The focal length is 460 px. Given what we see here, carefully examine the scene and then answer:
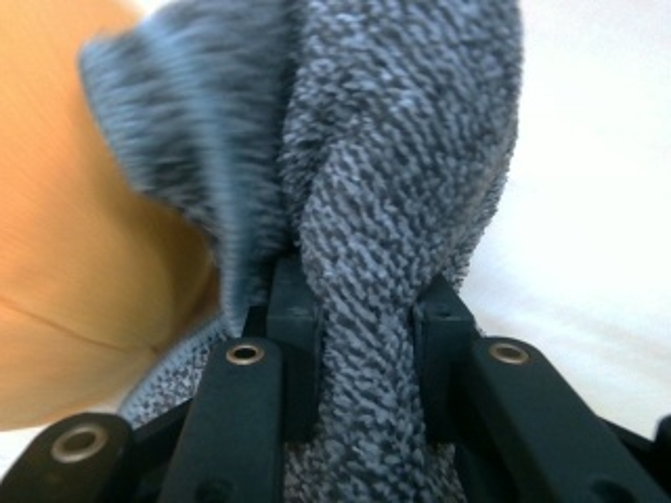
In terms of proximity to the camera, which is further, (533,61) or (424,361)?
(533,61)

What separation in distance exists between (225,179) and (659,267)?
154mm

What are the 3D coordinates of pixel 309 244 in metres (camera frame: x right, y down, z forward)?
(-0.005, -0.001, 0.081)

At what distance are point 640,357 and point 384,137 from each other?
12.9 centimetres

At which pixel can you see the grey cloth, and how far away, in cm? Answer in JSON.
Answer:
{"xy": [368, 315], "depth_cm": 7.7}

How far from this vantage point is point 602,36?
0.643ft

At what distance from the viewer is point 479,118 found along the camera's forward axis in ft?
0.25

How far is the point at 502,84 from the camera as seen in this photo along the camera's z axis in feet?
0.25

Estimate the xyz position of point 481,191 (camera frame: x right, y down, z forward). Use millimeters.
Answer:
(26, -11, 83)

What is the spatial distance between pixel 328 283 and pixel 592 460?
44 millimetres

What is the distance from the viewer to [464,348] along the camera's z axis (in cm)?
7.6

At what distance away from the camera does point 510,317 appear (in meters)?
0.15

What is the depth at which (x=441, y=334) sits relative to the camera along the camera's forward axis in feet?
0.25

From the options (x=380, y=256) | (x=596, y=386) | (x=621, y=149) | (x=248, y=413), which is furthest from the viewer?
(x=621, y=149)

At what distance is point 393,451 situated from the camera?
2.85 inches

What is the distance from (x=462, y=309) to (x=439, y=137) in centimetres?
2.9

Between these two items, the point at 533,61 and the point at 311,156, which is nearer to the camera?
the point at 311,156

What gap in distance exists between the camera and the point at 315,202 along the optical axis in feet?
0.26
